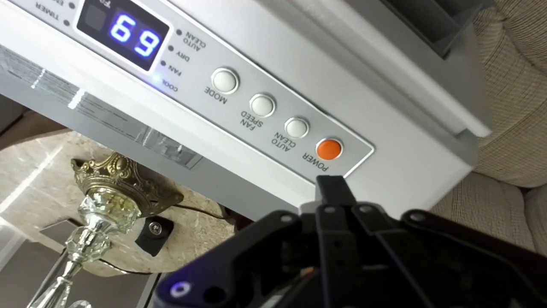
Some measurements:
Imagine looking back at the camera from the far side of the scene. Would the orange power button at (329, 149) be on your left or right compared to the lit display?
Left.
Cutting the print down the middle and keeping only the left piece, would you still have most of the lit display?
Yes.
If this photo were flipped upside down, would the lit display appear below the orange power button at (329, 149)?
Yes.
